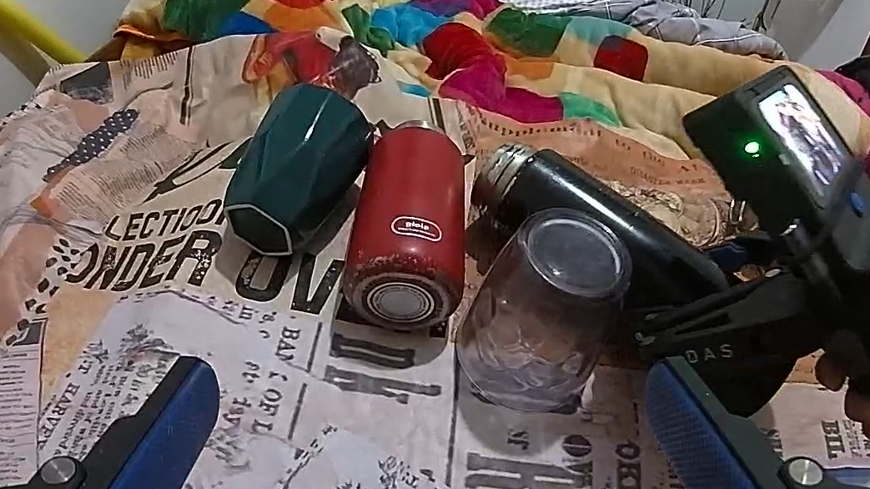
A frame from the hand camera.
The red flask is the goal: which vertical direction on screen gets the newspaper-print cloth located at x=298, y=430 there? Up
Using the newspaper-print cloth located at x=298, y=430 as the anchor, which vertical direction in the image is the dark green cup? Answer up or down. Up
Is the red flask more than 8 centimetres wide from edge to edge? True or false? False
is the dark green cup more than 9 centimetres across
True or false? False
